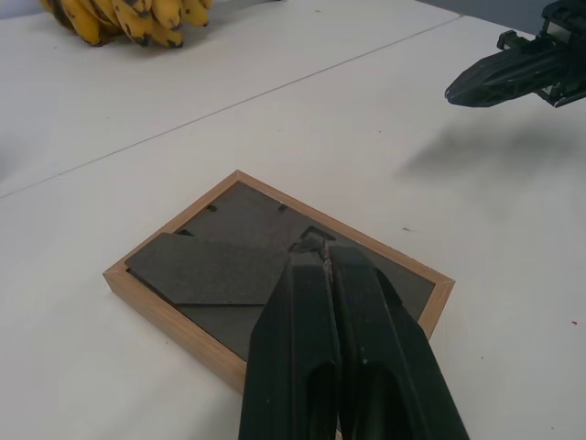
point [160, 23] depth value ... 40.6 centimetres
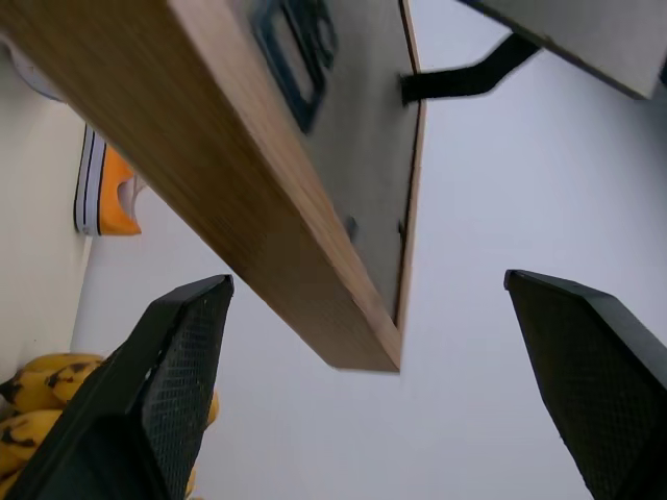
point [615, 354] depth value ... 6.6 centimetres
